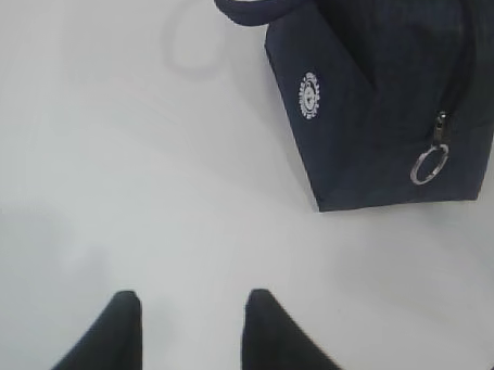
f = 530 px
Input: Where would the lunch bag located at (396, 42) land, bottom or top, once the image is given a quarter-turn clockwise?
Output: Bottom.
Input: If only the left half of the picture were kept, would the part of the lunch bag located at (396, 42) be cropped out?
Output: Yes.
